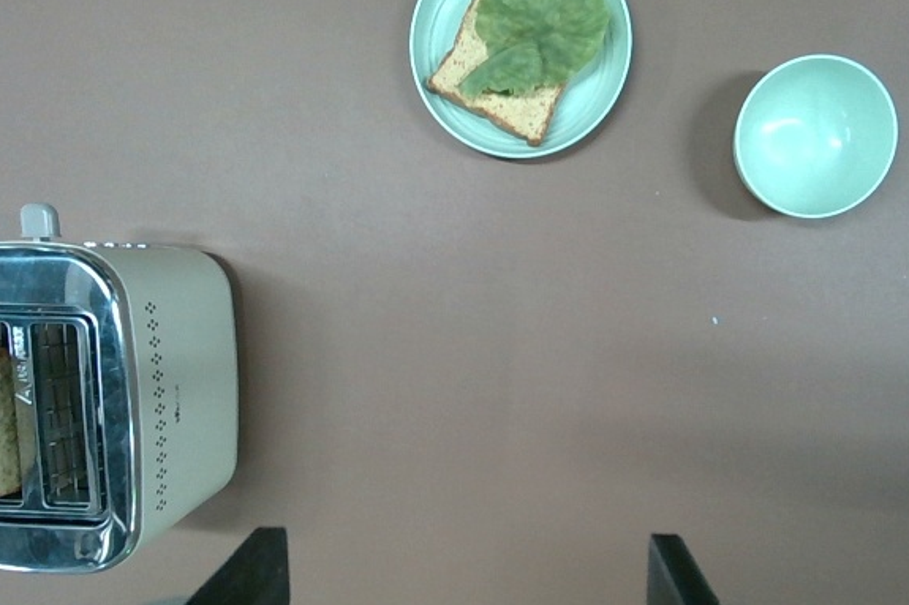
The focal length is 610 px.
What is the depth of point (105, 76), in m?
0.592
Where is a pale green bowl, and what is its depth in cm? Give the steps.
Position in the image: (816, 122)
Opposite edges: (734, 135), (897, 135)
Span in the image = 897 − 734 = 163 px
Real span ≈ 13.6 cm
Depth = focal length × real span / span in the image = 610 × 13.6 / 163 = 50.9 cm
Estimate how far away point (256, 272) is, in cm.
60.8
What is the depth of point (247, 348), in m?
0.618
